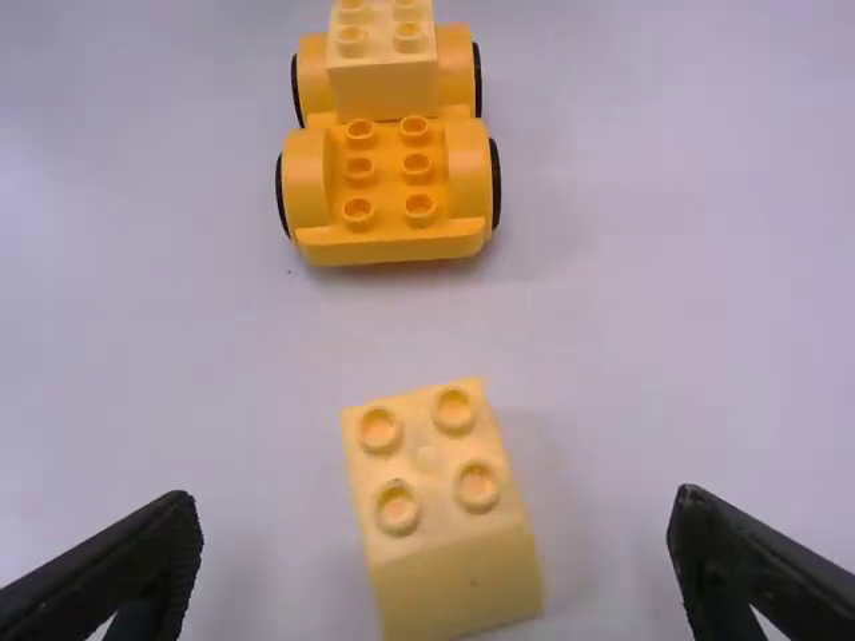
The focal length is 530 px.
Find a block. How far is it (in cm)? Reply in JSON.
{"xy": [437, 501], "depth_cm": 9.6}
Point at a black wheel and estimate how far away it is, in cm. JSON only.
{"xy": [281, 200], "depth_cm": 14.2}
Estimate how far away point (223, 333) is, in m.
0.15
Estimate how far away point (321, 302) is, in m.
0.15
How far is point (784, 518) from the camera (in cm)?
11.7
